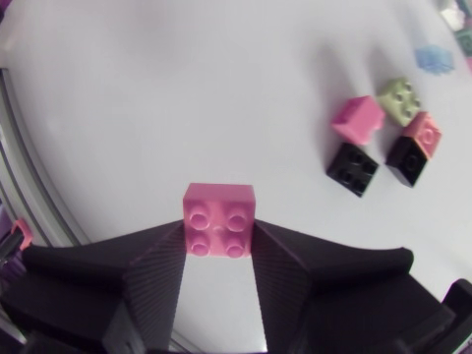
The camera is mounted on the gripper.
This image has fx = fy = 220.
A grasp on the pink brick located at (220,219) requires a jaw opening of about 3.1 cm.
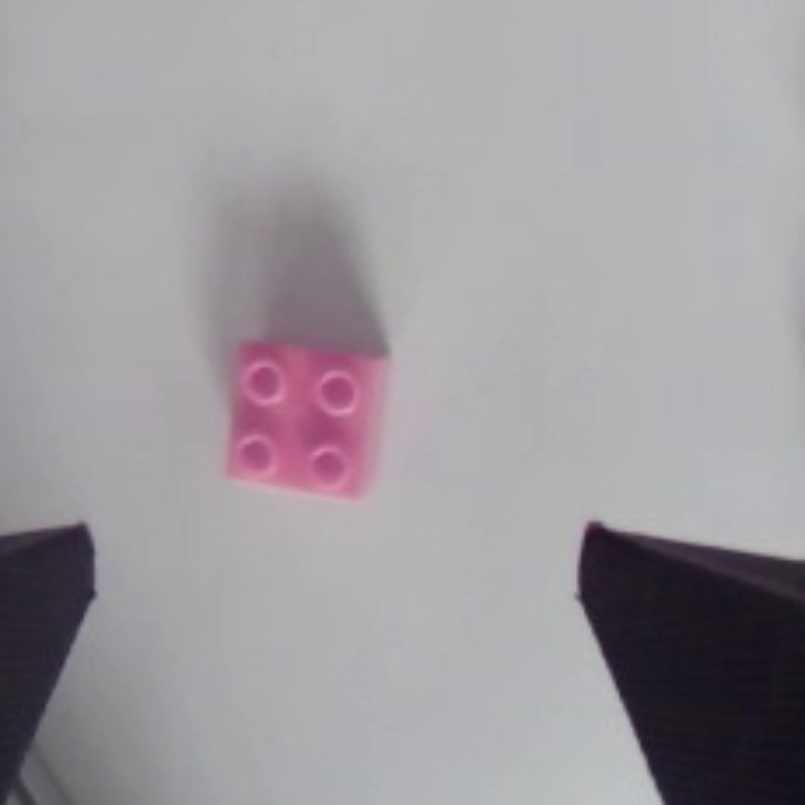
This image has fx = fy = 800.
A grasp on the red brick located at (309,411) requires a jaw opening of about 3.2 cm.
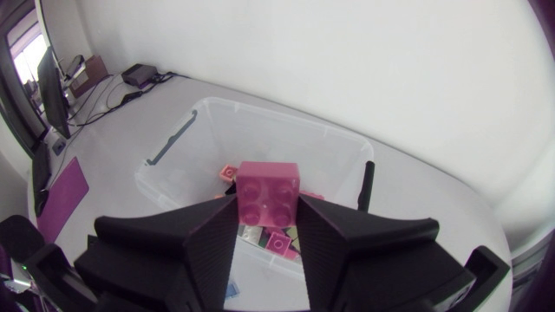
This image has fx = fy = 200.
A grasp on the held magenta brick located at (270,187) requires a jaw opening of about 3.1 cm.
